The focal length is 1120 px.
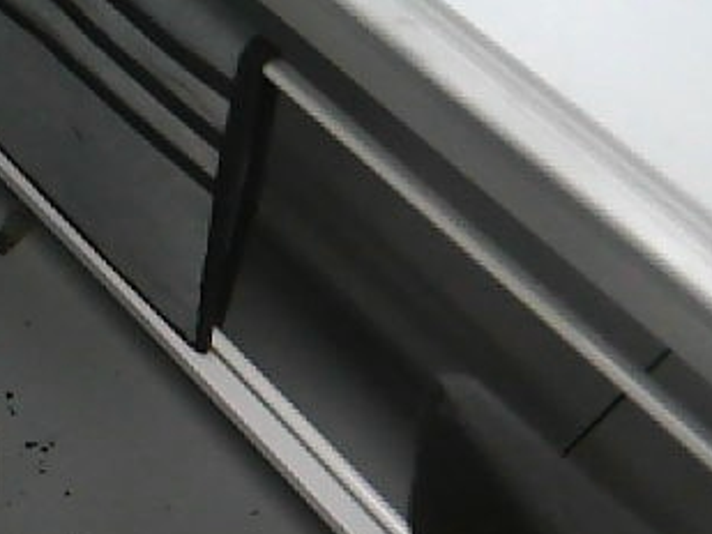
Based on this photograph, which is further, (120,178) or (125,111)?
(120,178)

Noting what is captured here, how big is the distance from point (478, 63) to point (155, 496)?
87.0cm

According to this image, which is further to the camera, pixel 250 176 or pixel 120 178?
pixel 120 178

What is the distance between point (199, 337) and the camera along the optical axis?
26.57 inches

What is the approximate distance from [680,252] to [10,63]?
43.7 cm

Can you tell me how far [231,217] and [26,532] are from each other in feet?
2.097

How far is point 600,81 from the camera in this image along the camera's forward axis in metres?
0.307

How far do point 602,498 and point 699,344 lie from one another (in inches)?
10.23

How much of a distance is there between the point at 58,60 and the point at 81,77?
20mm

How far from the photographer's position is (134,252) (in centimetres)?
66.7

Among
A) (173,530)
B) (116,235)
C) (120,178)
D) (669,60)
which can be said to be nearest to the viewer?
(669,60)

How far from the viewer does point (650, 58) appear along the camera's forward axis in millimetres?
300

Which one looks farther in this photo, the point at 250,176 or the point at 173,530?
the point at 173,530

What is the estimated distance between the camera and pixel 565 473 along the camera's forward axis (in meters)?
0.097

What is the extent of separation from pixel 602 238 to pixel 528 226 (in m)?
0.055

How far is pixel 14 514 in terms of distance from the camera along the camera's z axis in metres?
1.074

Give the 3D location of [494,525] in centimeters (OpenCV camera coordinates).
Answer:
(1.1, 2.0, 9.5)

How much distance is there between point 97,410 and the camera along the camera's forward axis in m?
1.139

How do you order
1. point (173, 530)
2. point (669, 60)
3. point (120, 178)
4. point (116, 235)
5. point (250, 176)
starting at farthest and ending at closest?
point (173, 530) → point (116, 235) → point (120, 178) → point (250, 176) → point (669, 60)

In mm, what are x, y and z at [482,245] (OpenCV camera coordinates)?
(46, -8, 423)

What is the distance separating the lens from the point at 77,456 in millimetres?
1112

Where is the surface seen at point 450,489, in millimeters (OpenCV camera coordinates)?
(8, 20, 106)

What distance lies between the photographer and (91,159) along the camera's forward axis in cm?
62.5
